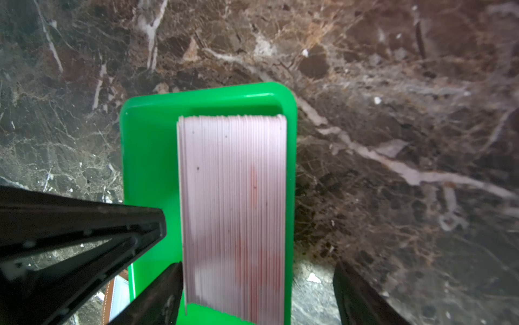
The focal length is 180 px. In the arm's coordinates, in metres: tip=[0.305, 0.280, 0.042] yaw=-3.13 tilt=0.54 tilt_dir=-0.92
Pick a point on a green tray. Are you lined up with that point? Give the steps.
Green tray: pixel (150, 114)
Going straight down, the gripper lands at: (255, 273)
Offset right in the picture ≈ -0.057 m
Offset up in the picture ≈ 0.079 m
Picture right, in the arm's axes = (cos(yaw), sin(yaw)) = (cos(-3.13), sin(-3.13)) = (-1.000, -0.012)
Picture up, in the arm's axes = (-sin(yaw), cos(yaw)) = (0.012, -1.000)
Move = offset right × picture right + offset up × picture up = -0.057 × (-1.000, -0.012) + 0.079 × (0.012, -1.000) = (0.058, -0.078) m
Goal = tip + move = (0.305, 0.280) + (0.058, -0.078) = (0.363, 0.202) m
Distance to move = √(0.058² + (-0.078)²) = 0.097 m
Lined up (within 0.02 m)? 0.097 ≥ 0.02, so no
